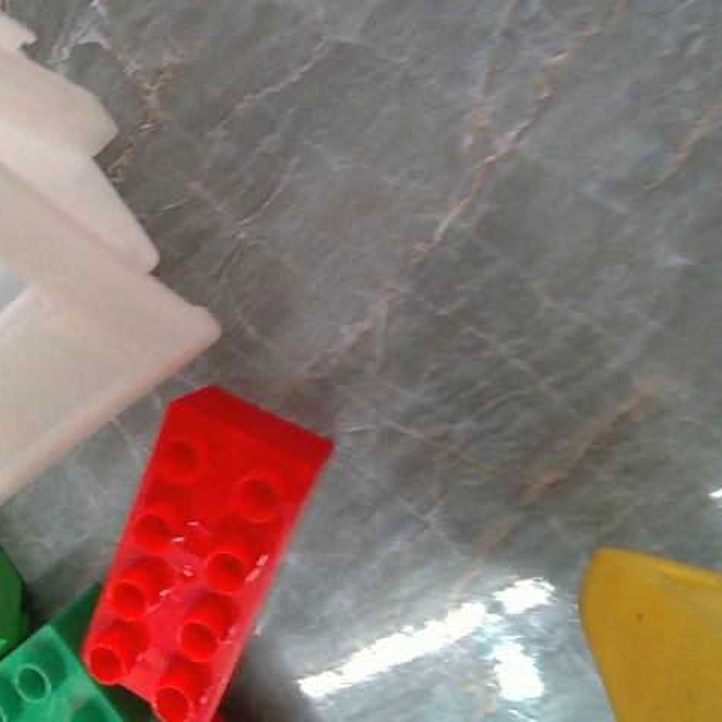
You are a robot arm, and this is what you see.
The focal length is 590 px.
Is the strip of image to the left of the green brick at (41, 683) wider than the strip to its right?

No

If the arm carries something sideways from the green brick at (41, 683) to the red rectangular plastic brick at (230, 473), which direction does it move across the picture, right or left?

Right

